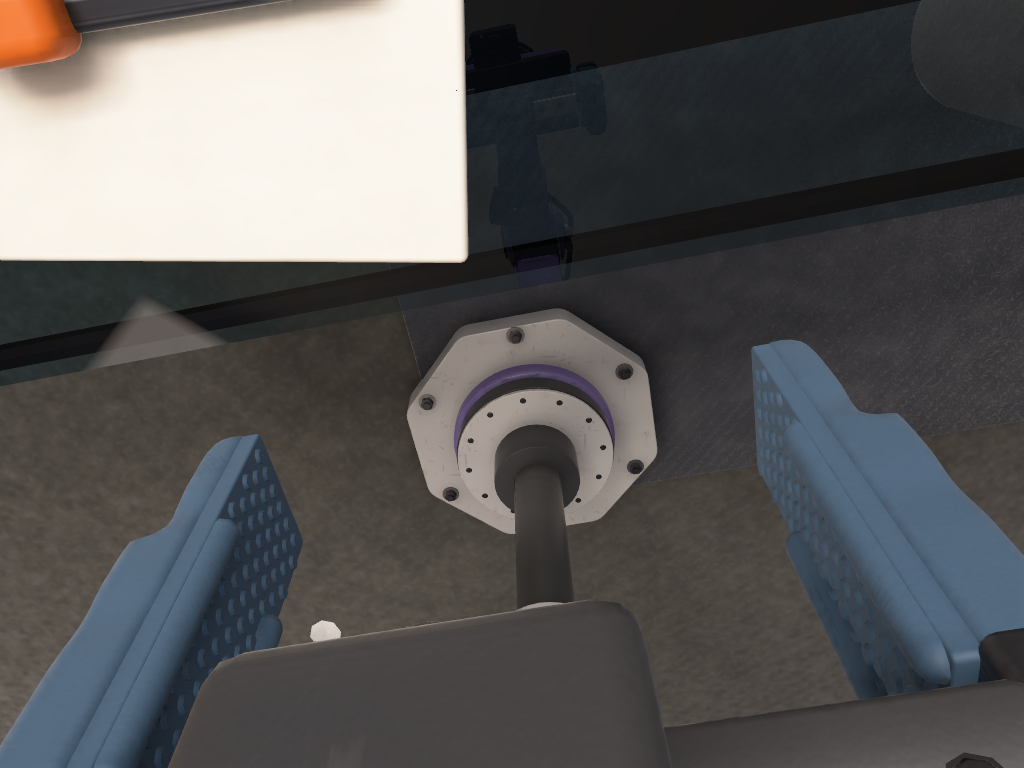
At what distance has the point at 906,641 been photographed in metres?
0.09

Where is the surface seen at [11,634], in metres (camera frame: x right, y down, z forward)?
(-0.893, 0.447, 1.412)

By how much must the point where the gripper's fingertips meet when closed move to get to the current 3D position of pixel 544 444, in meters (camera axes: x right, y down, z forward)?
(0.043, 0.067, 0.887)

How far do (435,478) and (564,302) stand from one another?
335 millimetres

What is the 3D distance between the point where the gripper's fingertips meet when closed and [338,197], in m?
0.17

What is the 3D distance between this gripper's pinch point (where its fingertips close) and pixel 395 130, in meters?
0.17

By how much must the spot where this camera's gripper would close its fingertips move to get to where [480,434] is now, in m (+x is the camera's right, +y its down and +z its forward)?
(-0.044, 0.057, 0.939)

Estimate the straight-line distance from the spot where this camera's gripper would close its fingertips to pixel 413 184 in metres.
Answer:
0.17

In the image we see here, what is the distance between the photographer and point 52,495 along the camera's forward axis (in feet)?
4.17

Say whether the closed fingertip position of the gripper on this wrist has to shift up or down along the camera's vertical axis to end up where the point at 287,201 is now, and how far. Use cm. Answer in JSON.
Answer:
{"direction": "up", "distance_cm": 8.2}

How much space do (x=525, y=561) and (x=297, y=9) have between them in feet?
2.33

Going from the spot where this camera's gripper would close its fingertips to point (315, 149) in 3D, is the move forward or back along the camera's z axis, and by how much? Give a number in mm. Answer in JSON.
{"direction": "forward", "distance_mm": 132}

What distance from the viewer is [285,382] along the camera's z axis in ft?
3.87

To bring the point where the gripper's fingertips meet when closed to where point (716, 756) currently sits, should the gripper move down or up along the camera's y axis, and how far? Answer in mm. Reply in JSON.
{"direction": "down", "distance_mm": 18}

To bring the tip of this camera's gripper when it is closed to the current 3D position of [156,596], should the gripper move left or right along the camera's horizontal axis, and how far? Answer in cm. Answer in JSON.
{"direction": "left", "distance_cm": 5.2}

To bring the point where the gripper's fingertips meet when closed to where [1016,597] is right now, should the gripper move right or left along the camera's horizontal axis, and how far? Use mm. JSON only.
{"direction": "right", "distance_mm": 54}

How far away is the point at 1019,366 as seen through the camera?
1172 mm

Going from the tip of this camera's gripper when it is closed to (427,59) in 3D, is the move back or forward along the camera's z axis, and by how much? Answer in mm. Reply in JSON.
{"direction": "forward", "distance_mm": 118}

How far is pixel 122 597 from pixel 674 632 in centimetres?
142.2

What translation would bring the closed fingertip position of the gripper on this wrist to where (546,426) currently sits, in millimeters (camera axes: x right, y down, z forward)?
(47, 45, 929)
